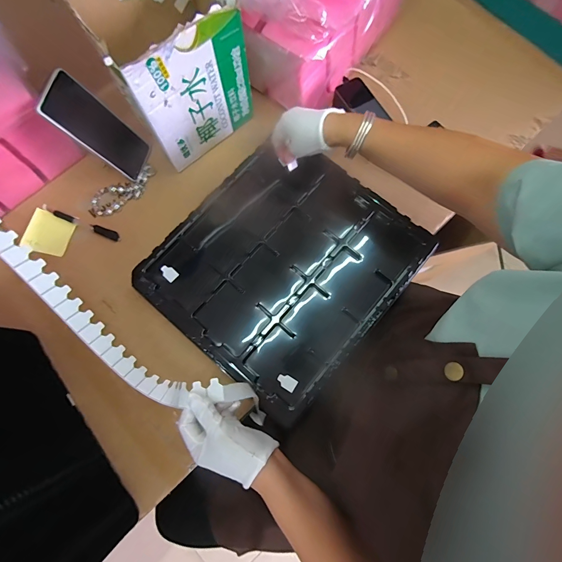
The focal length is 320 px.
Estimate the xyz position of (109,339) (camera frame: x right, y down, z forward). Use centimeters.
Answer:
(-22.6, 7.8, 42.1)

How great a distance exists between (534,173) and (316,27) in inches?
13.99

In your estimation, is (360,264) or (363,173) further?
(363,173)

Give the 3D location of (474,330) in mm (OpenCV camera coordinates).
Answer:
(178, 46, 290)

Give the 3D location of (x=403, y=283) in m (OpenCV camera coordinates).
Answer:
(0.189, 0.004, 0.489)

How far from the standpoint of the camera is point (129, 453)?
47.4 centimetres

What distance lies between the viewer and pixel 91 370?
0.498m

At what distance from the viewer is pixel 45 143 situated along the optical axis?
53.0 centimetres

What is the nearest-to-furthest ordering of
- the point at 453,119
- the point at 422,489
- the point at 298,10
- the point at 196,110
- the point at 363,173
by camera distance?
1. the point at 422,489
2. the point at 298,10
3. the point at 196,110
4. the point at 363,173
5. the point at 453,119

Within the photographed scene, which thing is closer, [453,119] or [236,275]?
[236,275]

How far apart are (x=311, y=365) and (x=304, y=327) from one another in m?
0.056

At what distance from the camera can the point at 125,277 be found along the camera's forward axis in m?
0.539

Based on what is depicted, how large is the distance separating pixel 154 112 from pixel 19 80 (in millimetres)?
181

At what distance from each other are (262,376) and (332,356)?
0.352ft

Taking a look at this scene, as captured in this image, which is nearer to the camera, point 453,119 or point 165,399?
point 165,399

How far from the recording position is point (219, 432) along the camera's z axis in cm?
34.1

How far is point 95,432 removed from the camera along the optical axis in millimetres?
477

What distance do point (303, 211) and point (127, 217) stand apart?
0.998 ft

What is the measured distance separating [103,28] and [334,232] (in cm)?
43.3

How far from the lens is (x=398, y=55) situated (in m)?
0.638

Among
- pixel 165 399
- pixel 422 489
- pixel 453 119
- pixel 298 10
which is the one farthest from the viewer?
pixel 453 119

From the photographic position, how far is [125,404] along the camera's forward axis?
0.493 metres

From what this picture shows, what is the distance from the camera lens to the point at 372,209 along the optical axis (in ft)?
1.730
